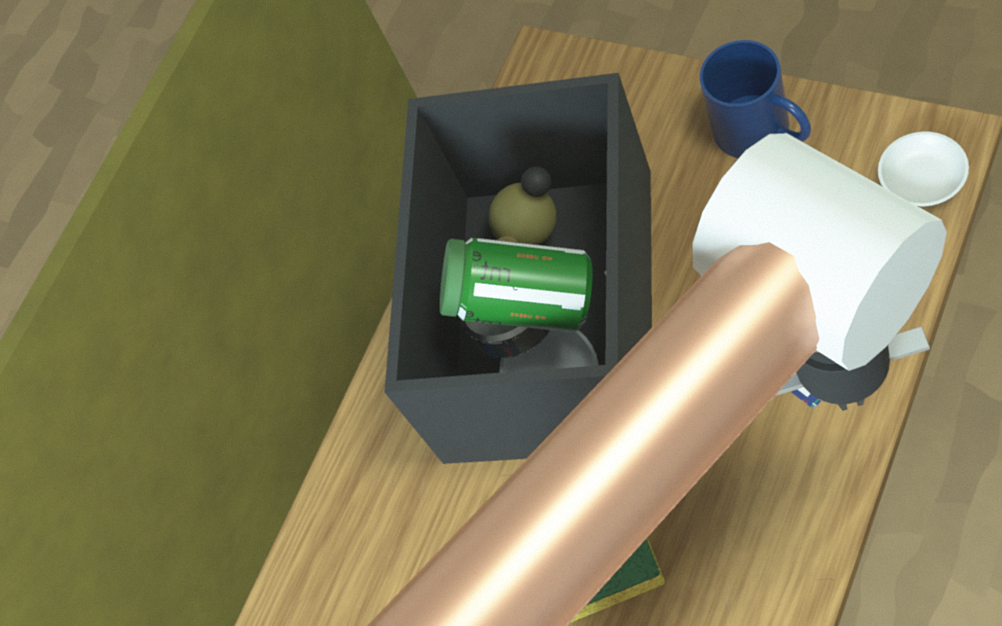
[INFO] the mug near (x=743, y=83) camera depth (metres): 1.46
[INFO] depth at the ball near (x=522, y=216) (metres): 1.41
[INFO] further back: the surface at (x=973, y=250) or the bowl near (x=924, y=168): surface at (x=973, y=250)
[INFO] deeper of the surface at (x=726, y=477) and the surface at (x=309, y=258): surface at (x=309, y=258)
[INFO] the surface at (x=535, y=206) z-depth (metres): 1.42
[INFO] camera depth of the surface at (x=452, y=401) (metres): 1.25
[INFO] distance from camera to the surface at (x=740, y=542) (metres): 1.28
[INFO] measured depth of the surface at (x=448, y=414) (metres): 1.28
